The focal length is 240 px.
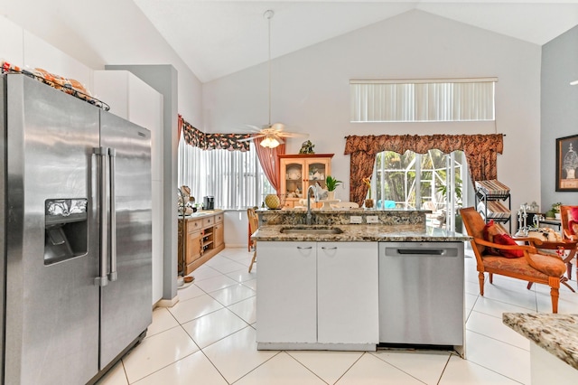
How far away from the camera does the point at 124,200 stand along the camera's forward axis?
1.63m

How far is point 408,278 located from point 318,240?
0.70 meters

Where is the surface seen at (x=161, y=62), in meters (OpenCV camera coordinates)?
(-1.80, -1.83, 3.37)

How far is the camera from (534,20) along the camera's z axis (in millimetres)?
4102

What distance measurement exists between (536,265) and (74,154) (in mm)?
3829

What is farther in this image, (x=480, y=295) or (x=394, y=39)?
(x=394, y=39)

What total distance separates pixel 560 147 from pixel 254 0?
5.75 meters

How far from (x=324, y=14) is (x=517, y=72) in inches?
154

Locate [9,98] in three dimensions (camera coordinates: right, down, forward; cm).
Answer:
(-122, -41, 104)

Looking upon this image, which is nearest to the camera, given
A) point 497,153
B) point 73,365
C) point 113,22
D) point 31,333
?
point 31,333

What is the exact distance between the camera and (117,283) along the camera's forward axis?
62.4 inches

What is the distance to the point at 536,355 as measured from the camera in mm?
566

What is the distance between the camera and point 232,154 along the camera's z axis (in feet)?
16.7

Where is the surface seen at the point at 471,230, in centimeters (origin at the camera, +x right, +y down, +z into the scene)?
(211, 44, 276)

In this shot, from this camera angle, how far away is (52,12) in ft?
6.02

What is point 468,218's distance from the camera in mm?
2775

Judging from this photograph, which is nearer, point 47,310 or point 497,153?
point 47,310

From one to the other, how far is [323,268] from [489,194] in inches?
165

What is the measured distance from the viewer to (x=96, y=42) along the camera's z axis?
223 centimetres

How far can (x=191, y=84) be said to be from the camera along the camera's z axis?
445cm

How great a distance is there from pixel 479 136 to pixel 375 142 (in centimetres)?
197

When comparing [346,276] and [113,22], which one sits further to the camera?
[113,22]

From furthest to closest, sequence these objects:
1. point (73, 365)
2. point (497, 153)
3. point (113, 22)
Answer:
point (497, 153)
point (113, 22)
point (73, 365)
